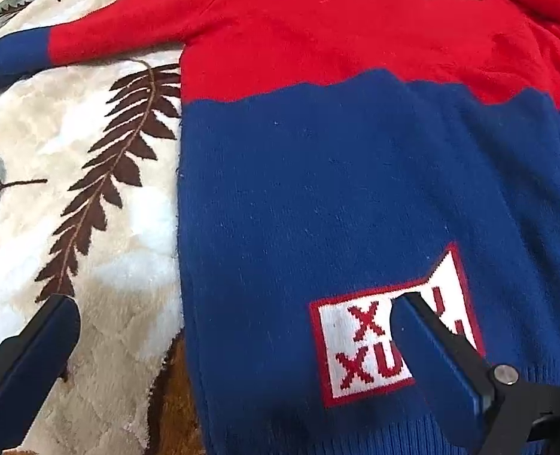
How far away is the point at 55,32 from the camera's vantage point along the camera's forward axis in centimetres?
22.6

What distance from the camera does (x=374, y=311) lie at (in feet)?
0.490

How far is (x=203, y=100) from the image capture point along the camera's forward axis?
0.209m

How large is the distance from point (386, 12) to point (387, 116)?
15.1cm

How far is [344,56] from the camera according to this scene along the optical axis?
223 mm

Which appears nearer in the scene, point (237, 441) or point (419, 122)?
point (237, 441)

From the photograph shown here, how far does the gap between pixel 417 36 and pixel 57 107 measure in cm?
28.8

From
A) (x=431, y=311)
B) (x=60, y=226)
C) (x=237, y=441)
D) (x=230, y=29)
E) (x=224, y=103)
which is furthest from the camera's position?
(x=230, y=29)

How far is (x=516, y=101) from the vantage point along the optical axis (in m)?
0.189

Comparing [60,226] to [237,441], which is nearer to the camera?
[237,441]

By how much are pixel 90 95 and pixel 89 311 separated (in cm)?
16.8

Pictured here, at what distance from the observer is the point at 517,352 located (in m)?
0.140

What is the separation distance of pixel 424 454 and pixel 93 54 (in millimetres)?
326

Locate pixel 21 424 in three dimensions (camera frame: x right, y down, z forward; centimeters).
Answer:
(-5.9, 5.0, 6.3)

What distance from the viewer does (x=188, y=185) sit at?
17.9 centimetres

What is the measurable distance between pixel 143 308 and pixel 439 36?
0.292 m

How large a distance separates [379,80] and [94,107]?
196 millimetres

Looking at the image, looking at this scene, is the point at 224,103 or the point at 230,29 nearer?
the point at 224,103

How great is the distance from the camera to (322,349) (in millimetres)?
144

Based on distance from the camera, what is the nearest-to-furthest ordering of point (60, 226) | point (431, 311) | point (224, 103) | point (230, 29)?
point (431, 311) < point (60, 226) < point (224, 103) < point (230, 29)

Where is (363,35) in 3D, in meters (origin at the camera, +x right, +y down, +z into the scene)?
(0.066, -0.141, 0.245)

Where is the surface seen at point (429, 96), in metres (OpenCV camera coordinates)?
(0.094, -0.077, 0.203)

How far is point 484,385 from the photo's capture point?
6.9cm
